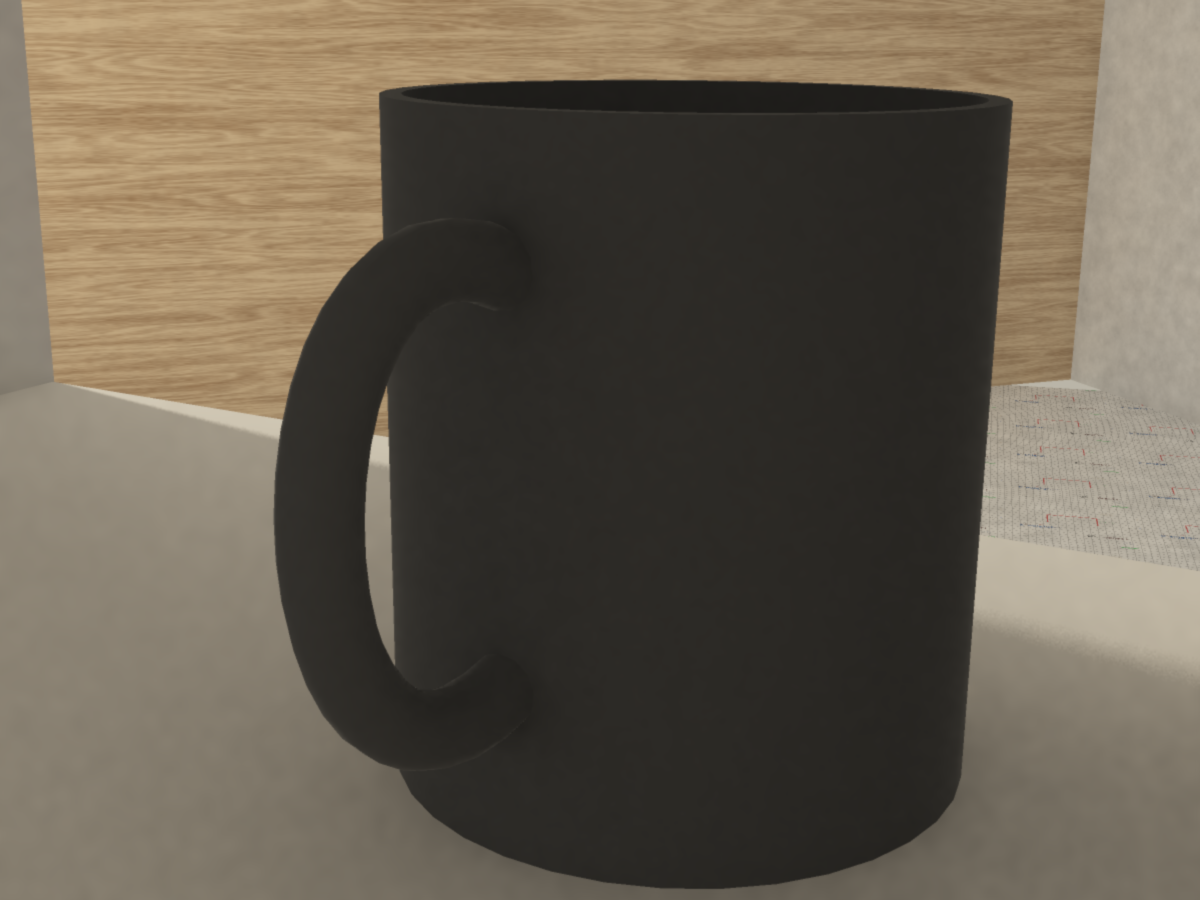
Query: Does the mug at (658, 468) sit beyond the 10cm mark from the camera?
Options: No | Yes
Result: Yes
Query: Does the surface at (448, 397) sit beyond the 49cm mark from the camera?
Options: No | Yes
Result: No
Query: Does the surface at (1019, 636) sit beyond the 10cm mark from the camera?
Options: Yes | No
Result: Yes
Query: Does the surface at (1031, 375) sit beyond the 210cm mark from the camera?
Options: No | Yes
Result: Yes
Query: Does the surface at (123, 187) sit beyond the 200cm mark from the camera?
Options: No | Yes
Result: Yes
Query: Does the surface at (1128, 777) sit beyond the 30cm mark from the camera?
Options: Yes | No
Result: No
